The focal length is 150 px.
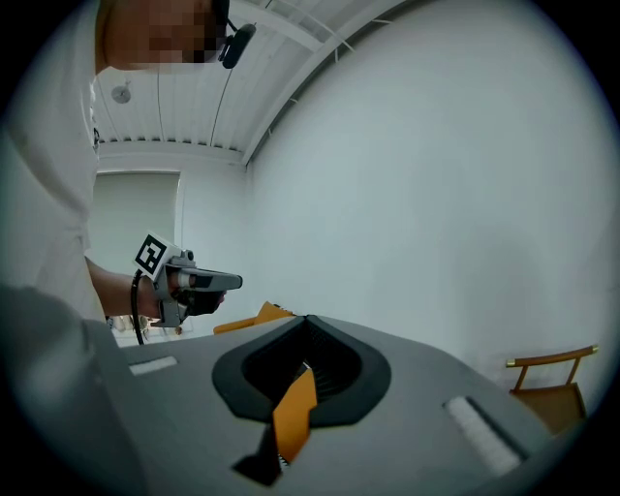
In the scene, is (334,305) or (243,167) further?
(243,167)

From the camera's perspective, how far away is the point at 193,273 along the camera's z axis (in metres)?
0.189

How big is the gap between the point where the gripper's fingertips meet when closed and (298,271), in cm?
104.3

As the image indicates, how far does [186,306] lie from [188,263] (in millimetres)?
82

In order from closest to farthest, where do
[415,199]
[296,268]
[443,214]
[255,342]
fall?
[255,342]
[443,214]
[415,199]
[296,268]

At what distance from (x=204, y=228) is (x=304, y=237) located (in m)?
1.548

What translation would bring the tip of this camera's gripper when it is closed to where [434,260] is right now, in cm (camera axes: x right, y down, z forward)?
(47.6, 0.0, 34.4)

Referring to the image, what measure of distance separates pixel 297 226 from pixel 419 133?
0.951 m

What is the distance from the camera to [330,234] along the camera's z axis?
2.876ft

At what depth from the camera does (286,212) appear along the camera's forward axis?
1262 millimetres

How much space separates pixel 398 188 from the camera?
1.808ft

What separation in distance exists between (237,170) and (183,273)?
2.484 meters

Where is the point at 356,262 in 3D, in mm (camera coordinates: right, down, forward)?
(243, 85, 748)

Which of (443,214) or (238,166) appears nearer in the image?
(443,214)

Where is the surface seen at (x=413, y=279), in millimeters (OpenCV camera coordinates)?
(422, 137, 517)

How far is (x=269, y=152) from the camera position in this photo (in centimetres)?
158.9

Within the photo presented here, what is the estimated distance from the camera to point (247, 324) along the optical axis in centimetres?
133.6

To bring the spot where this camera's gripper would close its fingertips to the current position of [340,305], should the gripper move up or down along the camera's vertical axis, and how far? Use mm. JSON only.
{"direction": "down", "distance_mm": 303}

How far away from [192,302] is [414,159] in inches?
32.77

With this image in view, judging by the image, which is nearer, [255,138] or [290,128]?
[290,128]

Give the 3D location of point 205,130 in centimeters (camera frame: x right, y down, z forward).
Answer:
(-139.6, -155.4, 139.6)

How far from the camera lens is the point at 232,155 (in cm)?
194.3

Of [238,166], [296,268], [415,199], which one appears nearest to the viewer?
[415,199]

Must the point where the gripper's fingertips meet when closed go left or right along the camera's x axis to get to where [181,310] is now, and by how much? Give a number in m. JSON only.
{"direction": "left", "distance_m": 0.205}

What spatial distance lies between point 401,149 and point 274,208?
120.0 centimetres

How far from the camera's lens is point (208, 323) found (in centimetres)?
159.5

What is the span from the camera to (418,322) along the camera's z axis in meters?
0.482
